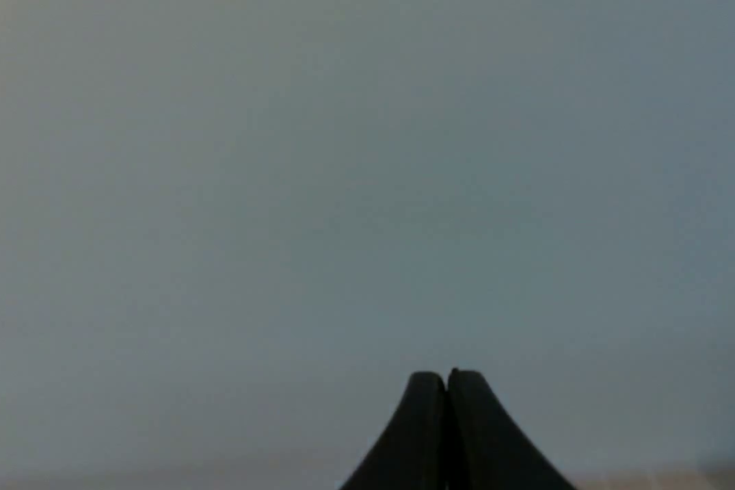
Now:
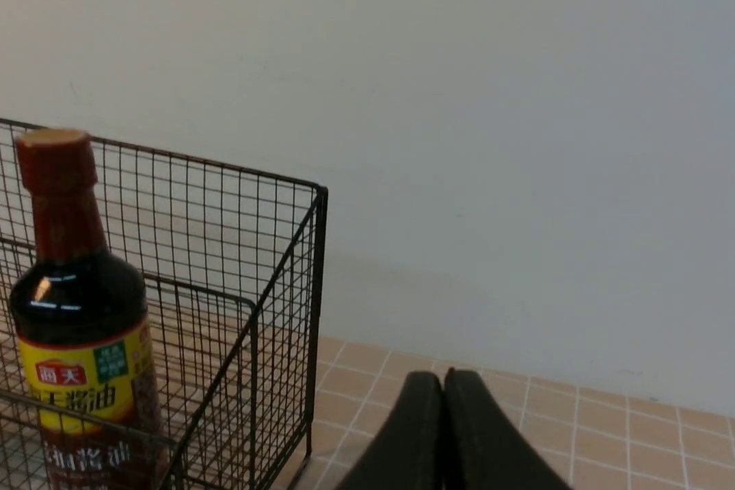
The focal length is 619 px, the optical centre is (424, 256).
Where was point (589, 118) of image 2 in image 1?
[413, 272]
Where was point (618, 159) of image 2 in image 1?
[455, 299]
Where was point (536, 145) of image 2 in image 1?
[367, 310]
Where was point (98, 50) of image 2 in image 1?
out of view
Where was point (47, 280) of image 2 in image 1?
out of view
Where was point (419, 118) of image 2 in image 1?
[226, 320]
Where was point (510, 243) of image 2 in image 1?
[370, 400]
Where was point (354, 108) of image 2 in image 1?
[143, 330]
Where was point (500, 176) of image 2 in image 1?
[338, 347]
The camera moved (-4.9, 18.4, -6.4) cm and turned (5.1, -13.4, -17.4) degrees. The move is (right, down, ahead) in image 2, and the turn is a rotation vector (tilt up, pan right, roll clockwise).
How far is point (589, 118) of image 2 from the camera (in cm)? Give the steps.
In image 1: (413, 272)
Lens distortion: small
Without the rotation = (413, 272) rotated by (-5.1, 13.4, 17.4) degrees = (545, 346)
Shift in y = 346 - 118 = 228 px
Pixels from centre = 346 - 256 = 90 px
Depth = (focal length × move down - pixels from centre × move ahead) / shift = (619 × 18.4 - 90 × (-6.4)) / 228 = (11389.6 - (-576)) / 228 = 11965.6 / 228 = 52.5 cm
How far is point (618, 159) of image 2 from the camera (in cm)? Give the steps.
In image 1: (455, 299)
Lens distortion: small
Without the rotation = (455, 299) rotated by (-5.1, 13.4, 17.4) degrees = (580, 387)
Shift in y = 387 - 159 = 228 px
Pixels from centre = 387 - 256 = 131 px
Depth = (focal length × move down - pixels from centre × move ahead) / shift = (619 × 18.4 - 131 × (-6.4)) / 228 = (11389.6 - (-838.4)) / 228 = 12228 / 228 = 53.6 cm
